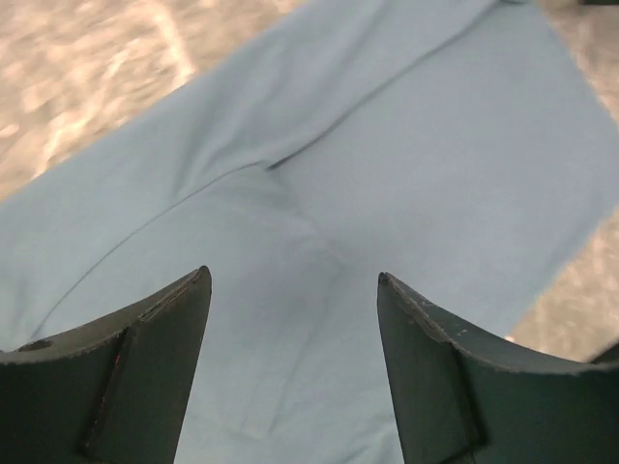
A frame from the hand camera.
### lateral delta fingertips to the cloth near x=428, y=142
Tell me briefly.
I'd say 12.7 cm right.

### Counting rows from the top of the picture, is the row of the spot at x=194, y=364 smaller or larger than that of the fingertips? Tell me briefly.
The row number is larger for the spot at x=194, y=364.

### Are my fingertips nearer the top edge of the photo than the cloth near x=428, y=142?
No.

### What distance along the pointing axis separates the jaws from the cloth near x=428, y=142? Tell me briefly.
24.1 cm or so.

